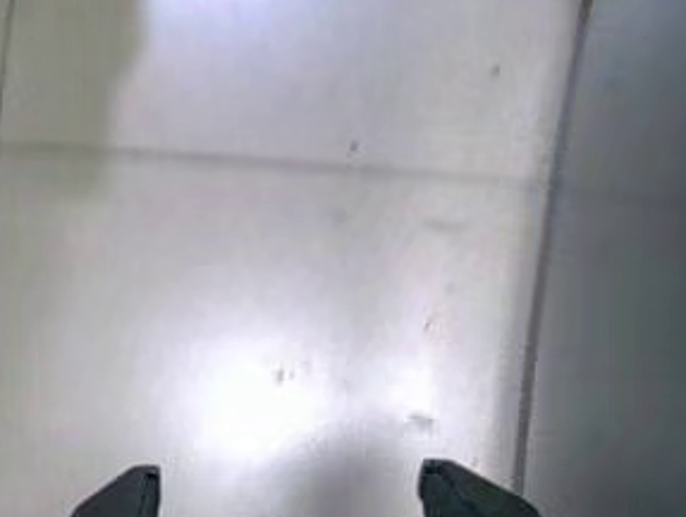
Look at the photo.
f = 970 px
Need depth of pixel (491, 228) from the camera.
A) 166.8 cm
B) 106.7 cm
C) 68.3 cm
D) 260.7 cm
C
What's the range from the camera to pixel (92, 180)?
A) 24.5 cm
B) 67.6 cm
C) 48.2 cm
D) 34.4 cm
B
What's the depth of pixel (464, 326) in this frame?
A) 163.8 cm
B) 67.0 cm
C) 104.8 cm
B
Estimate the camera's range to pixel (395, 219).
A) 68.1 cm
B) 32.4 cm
A
